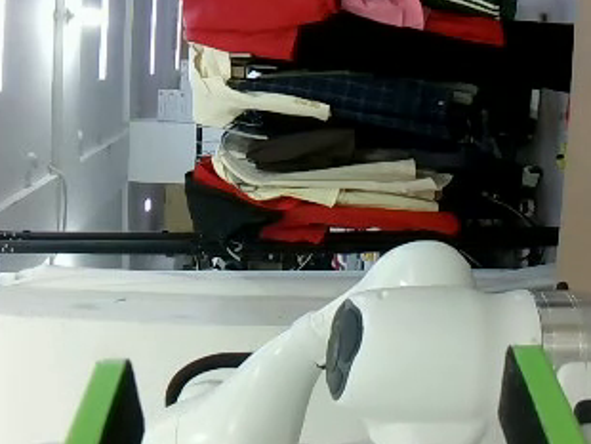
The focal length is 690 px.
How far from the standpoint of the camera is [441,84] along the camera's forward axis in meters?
1.90

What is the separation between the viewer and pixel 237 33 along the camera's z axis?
181.2cm

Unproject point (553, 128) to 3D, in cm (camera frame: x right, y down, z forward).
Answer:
(110.9, -39.0, 281.5)

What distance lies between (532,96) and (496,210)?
565 millimetres

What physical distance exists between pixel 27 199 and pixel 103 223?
59.06 inches

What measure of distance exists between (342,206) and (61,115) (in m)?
2.54

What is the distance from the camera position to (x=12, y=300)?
6.454 ft

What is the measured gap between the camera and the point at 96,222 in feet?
15.62

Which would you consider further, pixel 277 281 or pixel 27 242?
pixel 277 281

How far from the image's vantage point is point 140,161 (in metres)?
5.75

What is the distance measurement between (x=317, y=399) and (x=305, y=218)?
1.729 ft

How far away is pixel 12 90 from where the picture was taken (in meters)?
3.15

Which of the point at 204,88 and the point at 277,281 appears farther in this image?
the point at 277,281

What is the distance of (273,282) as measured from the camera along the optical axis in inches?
89.17

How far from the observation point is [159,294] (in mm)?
2129

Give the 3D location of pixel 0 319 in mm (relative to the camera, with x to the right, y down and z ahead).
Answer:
(-839, 287, 1848)

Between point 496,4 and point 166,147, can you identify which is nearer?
point 496,4

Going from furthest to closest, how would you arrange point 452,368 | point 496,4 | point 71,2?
point 71,2 → point 496,4 → point 452,368

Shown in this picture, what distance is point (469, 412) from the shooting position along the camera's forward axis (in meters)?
0.42

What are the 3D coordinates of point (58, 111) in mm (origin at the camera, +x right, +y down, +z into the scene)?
(-1388, -629, 3847)

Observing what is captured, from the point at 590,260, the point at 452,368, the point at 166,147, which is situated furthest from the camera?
the point at 166,147

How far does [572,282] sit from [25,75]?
10.086 ft

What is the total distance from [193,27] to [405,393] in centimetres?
161.9
